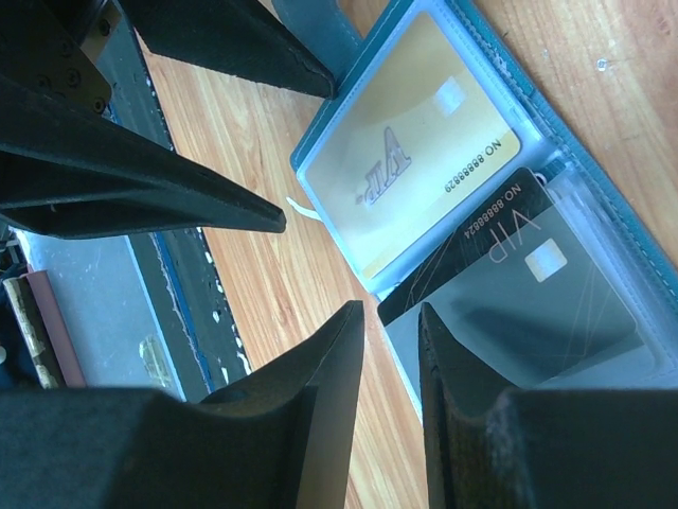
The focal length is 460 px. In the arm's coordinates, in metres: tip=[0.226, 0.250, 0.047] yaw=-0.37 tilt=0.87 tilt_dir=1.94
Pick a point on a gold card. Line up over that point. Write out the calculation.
Gold card: pixel (421, 142)
Going straight down, the gripper lands at: (423, 295)
Gap right in the image ≈ -0.002 m
Gap up in the image ≈ 0.054 m
Image right, in the arm's axes = (cos(yaw), sin(yaw)) = (cos(-0.37), sin(-0.37)) = (0.932, -0.362)
Image up, in the arm's axes = (-sin(yaw), cos(yaw)) = (0.362, 0.932)
Move = gap right × image right + gap up × image up = -0.002 × (0.932, -0.362) + 0.054 × (0.362, 0.932) = (0.018, 0.051) m
Goal = tip + move = (0.226, 0.250) + (0.018, 0.051) = (0.244, 0.301) m
Length of the move = √(0.018² + 0.051²) = 0.054 m
Lined up before the move (within 0.02 m)? 0.054 ≥ 0.02, so no
